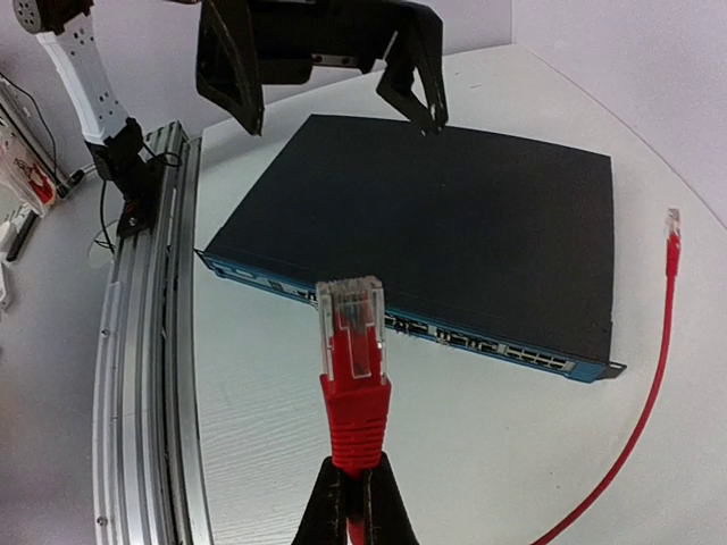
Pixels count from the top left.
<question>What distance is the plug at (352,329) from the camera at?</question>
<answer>The depth is 7.1 cm.</answer>
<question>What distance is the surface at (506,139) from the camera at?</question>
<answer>The depth is 46.1 cm.</answer>
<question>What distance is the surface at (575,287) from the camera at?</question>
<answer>The depth is 32.4 cm.</answer>
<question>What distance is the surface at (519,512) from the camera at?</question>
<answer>The depth is 26.2 cm.</answer>
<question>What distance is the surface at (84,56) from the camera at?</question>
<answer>The depth is 36.3 cm.</answer>
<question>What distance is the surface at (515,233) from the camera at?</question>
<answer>The depth is 37.3 cm.</answer>
